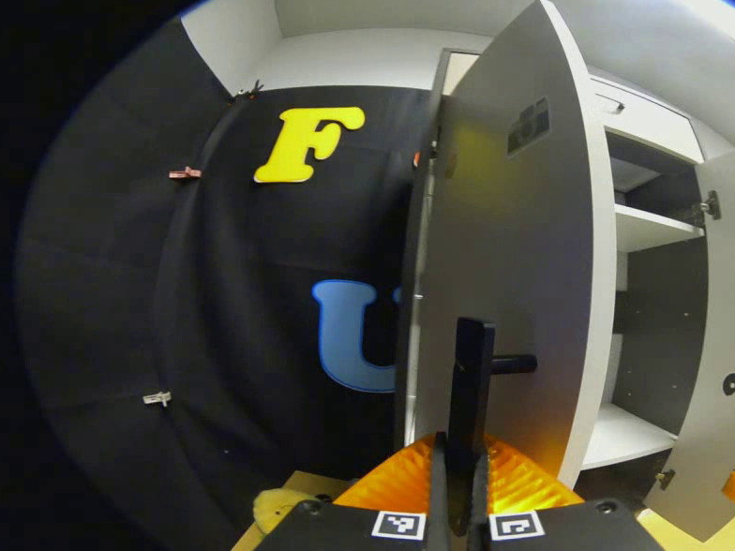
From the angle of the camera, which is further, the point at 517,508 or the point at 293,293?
the point at 293,293

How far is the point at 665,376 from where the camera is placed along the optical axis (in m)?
0.32

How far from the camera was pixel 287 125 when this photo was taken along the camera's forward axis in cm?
79.7

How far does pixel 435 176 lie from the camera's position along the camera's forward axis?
0.33 m

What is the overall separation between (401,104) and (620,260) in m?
0.79

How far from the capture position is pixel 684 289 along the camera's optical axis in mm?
307

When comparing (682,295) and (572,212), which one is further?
(682,295)

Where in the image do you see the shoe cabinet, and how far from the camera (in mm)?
(642, 234), 363 mm

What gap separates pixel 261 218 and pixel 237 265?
15.1cm

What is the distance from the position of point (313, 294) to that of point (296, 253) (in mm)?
126

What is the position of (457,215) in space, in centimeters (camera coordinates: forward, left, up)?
(25.6, -7.9, 6.2)

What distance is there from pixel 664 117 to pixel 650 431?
0.70 m

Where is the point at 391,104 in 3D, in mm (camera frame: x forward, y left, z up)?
(776, -29, 586)

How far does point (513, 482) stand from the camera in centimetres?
7.2

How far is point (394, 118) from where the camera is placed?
30.30 inches

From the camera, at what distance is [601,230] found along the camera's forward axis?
105 mm

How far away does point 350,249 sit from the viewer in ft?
2.43

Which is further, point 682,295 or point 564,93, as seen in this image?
point 682,295
